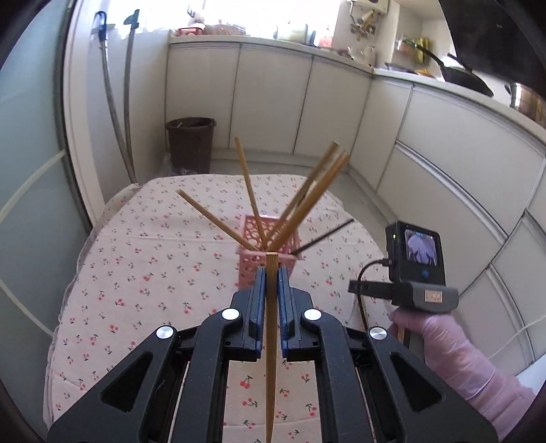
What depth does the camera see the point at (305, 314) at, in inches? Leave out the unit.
3.1
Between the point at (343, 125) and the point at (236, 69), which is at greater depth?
point at (343, 125)
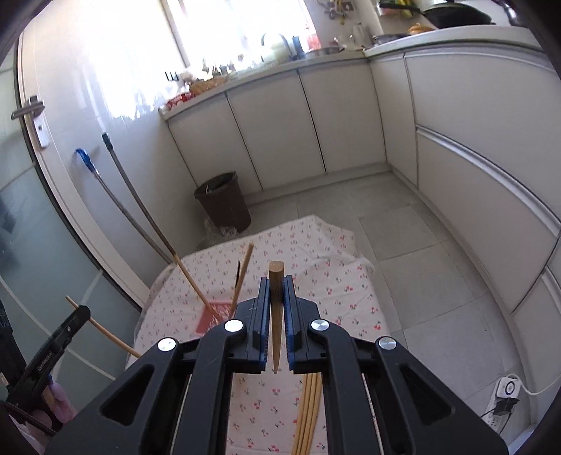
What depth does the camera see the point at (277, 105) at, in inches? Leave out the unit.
39.7
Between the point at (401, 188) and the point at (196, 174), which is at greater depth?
point at (196, 174)
